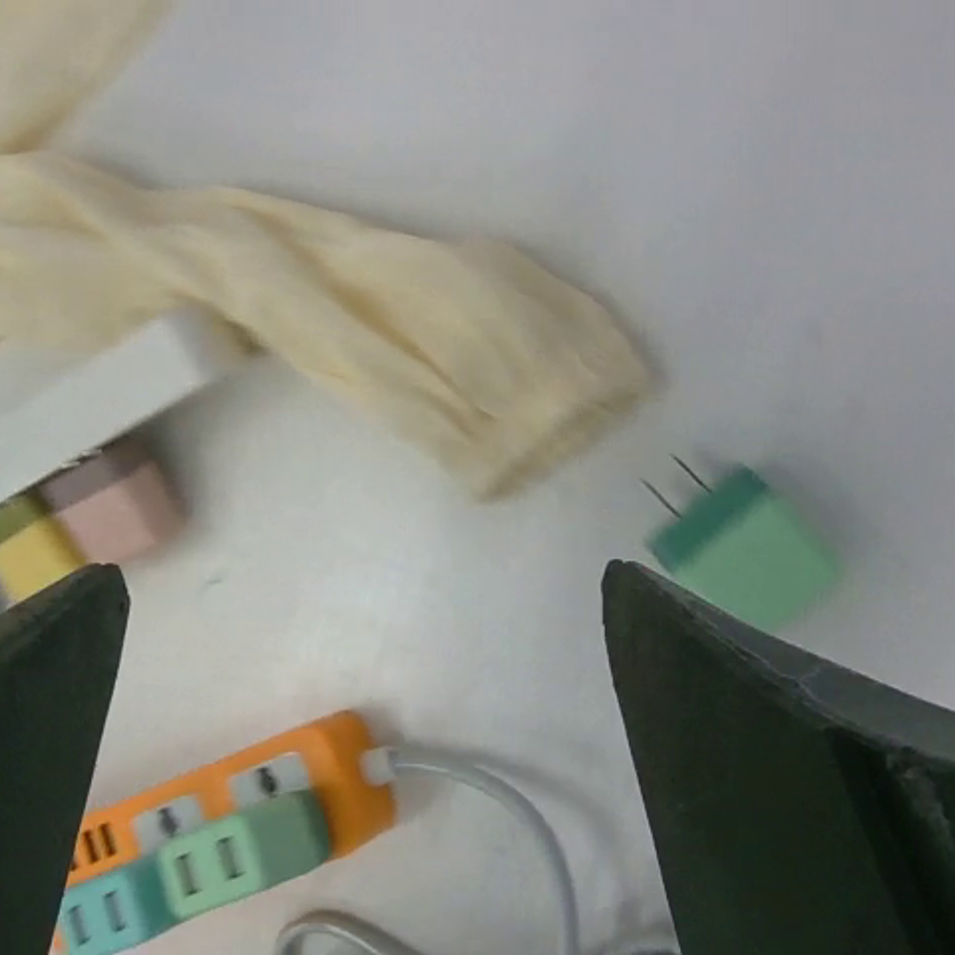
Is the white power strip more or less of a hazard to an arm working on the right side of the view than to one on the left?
less
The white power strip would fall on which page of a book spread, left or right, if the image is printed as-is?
left
